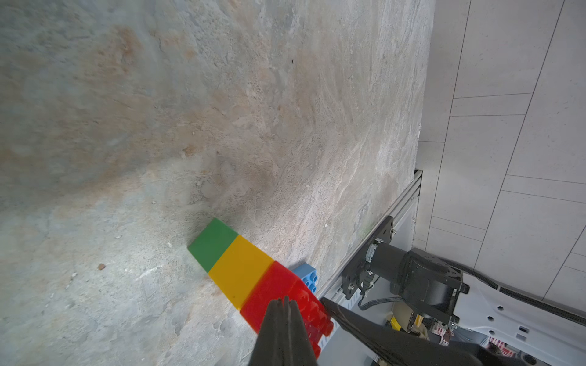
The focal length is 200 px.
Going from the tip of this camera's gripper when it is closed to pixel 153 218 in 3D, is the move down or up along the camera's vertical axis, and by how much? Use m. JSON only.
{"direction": "up", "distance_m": 0.035}

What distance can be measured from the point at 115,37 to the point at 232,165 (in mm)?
93

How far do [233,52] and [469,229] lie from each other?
0.743m

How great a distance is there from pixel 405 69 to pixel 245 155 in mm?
353

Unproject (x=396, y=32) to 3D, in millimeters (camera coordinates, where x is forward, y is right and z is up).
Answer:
(304, 167, 224)

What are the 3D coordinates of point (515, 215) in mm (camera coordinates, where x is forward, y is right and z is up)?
(502, 571, -51)

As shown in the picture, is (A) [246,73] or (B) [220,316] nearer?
(A) [246,73]

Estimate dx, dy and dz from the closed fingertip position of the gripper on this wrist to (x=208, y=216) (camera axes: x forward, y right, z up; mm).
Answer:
(68, -60, 33)

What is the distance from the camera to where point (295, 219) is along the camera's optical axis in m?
0.241

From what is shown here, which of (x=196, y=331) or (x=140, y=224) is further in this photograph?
(x=196, y=331)

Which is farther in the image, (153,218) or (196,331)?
(196,331)

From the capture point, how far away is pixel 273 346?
0.214ft

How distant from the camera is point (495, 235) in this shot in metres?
0.548

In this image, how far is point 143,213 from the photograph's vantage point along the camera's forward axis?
0.131 meters

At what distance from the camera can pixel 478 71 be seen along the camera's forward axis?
0.442 meters

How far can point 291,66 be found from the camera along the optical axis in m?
0.185

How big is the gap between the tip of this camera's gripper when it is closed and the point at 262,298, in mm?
23

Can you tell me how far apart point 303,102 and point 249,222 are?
0.123 meters

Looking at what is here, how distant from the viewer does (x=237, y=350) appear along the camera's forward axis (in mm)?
224

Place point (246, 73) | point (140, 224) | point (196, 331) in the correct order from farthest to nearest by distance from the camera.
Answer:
point (196, 331) → point (246, 73) → point (140, 224)

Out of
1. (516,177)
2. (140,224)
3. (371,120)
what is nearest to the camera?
(140,224)

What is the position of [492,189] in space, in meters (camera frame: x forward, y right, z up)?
(0.511, 0.522, 0.007)

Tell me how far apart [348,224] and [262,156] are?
215 mm

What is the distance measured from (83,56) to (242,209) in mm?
129

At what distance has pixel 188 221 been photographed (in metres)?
0.153

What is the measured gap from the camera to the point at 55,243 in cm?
10.6

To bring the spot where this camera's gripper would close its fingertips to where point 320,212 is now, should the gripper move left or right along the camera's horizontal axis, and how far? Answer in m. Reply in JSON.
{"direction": "right", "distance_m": 0.048}
